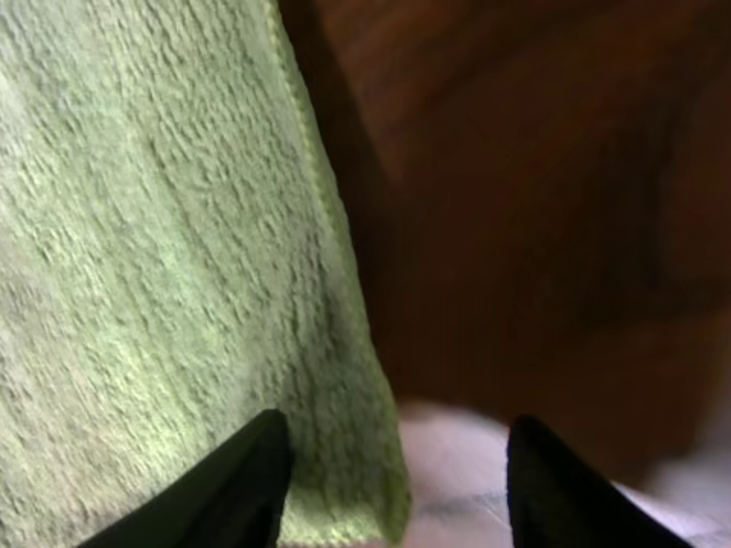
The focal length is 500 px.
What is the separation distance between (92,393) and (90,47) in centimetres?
9.4

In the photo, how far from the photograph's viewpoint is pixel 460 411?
4.02 inches

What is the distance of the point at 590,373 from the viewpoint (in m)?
0.09

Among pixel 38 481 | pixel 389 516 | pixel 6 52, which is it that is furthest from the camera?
pixel 38 481

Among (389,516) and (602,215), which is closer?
(602,215)

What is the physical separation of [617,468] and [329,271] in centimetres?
6.8

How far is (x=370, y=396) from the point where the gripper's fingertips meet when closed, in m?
0.01

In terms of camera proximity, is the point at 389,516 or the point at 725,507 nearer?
the point at 725,507

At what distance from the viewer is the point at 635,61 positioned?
7.7cm

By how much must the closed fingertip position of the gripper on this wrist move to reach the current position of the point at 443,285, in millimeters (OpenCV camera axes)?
(10, -32, 3)

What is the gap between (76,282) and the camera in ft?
0.46

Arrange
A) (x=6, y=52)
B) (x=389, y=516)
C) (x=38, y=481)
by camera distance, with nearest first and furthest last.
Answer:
(x=389, y=516), (x=6, y=52), (x=38, y=481)

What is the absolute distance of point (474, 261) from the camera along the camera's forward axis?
0.310ft

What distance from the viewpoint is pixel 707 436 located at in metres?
0.08

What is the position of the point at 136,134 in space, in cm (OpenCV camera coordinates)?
(-5.4, -3.3, 11.9)

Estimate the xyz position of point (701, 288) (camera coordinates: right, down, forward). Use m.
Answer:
(0.057, 0.002, 0.079)

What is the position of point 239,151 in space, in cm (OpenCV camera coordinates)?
(-2.7, -2.7, 10.9)

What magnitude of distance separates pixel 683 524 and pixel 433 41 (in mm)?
101

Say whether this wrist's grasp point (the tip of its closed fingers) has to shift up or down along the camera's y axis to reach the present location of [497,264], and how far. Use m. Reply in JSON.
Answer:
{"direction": "up", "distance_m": 0.036}

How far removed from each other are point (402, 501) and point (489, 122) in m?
0.08

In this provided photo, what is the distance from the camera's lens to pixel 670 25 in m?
0.07

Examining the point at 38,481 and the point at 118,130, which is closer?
the point at 118,130

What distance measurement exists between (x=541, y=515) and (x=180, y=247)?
94 millimetres

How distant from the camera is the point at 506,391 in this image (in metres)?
0.10

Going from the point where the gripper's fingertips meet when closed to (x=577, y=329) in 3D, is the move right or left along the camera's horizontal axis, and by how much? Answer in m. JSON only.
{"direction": "right", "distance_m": 0.033}

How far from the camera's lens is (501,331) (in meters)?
0.10

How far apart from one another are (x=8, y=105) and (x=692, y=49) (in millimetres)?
159
